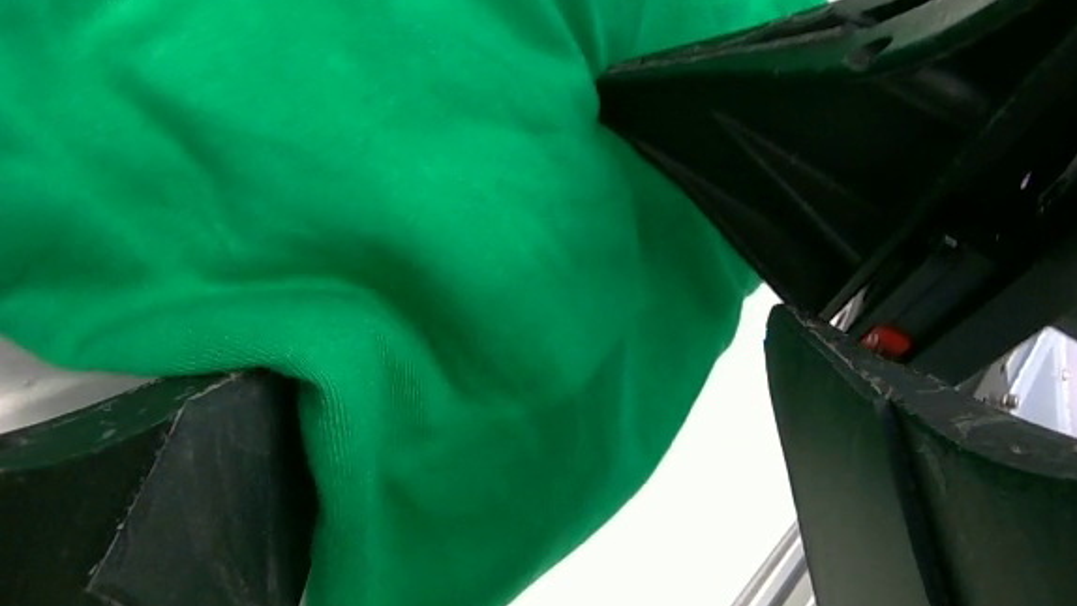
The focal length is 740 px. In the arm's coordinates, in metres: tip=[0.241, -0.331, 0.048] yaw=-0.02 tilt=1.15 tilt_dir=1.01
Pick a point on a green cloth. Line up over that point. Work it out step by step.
Green cloth: at (314, 21)
Where the gripper would land: (545, 317)
Gap right in the picture ≈ -0.048 m
Gap up in the picture ≈ 0.052 m
Picture right, in the arm's axes = (cos(yaw), sin(yaw)) = (cos(-0.02), sin(-0.02)) = (1.000, -0.020)
Picture up, in the arm's axes = (-sin(yaw), cos(yaw)) = (0.020, 1.000)
Move = gap right × picture right + gap up × picture up = -0.048 × (1.000, -0.020) + 0.052 × (0.020, 1.000) = (-0.047, 0.053) m
New position = tip + move = (0.241, -0.331) + (-0.047, 0.053) = (0.194, -0.278) m
Length of the move = √((-0.047)² + 0.053²) = 0.071 m
Lined up already (within 0.02 m)? 0.071 ≥ 0.02, so no
